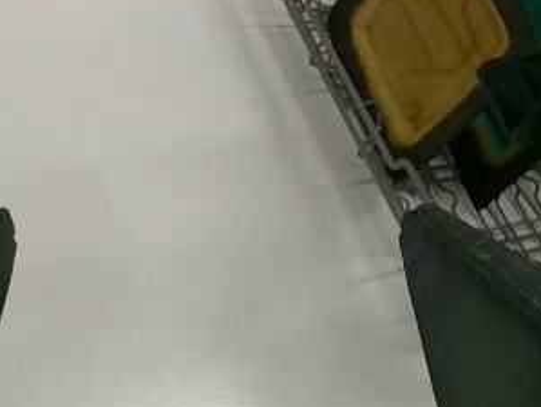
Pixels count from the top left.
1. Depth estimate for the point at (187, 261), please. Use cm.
51.0
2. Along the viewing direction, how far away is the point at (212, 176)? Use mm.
558
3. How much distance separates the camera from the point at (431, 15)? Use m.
0.575
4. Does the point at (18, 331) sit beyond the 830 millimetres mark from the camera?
nope
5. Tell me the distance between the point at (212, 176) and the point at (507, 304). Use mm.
468
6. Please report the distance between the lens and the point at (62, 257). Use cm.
47.0
